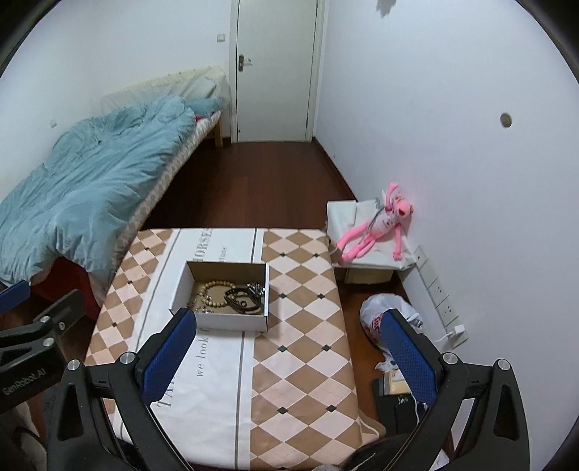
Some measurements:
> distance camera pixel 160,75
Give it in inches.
59.0
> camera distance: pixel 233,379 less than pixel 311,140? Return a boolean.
True
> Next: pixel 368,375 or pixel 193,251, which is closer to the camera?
pixel 193,251
